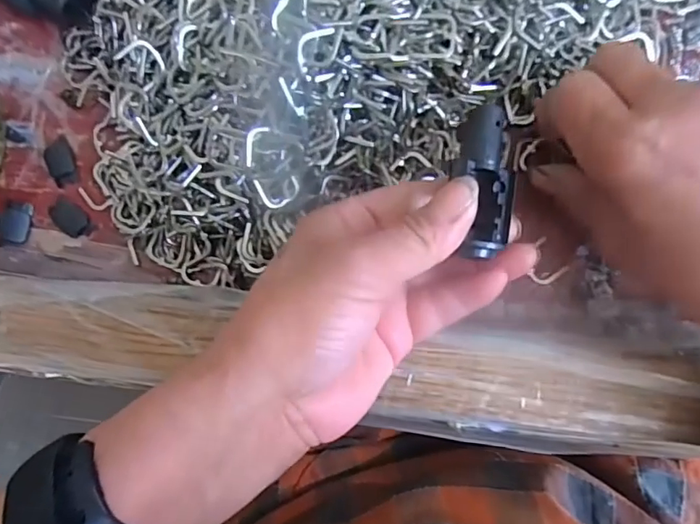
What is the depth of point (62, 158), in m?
0.260
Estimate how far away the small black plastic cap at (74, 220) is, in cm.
26.0
